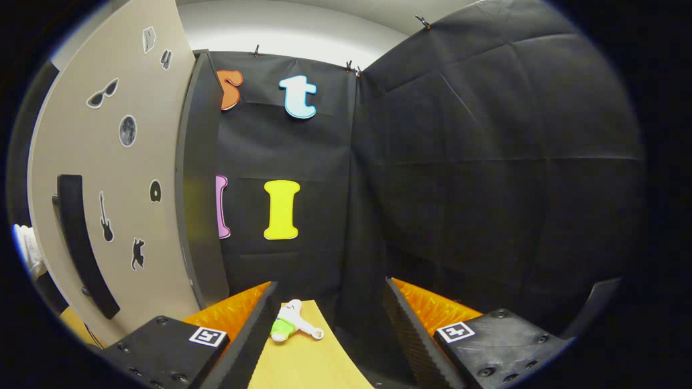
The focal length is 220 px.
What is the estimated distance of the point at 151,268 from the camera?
0.726 feet

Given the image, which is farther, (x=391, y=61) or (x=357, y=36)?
(x=357, y=36)

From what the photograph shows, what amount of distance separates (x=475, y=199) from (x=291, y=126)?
0.822 m

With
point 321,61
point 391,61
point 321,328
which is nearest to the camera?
point 321,328

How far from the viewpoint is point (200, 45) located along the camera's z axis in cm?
62.7

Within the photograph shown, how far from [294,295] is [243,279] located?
30.3 cm

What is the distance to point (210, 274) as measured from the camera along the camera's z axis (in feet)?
1.501

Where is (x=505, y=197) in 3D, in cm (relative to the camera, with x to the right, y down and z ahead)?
(38.9, 1.4, 41.9)

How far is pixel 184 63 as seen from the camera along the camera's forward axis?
268 millimetres

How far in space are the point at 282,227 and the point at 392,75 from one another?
0.908 meters

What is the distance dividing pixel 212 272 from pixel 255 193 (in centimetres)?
46.6

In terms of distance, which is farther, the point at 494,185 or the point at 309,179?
the point at 309,179

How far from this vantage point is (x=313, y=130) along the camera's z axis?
38.77 inches

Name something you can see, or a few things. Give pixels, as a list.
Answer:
- wooden table [306, 375]

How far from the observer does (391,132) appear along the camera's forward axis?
809 mm

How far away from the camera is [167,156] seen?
295mm

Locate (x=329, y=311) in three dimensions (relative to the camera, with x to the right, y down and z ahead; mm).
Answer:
(-83, 813, 1138)

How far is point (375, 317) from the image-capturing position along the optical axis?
0.841 metres
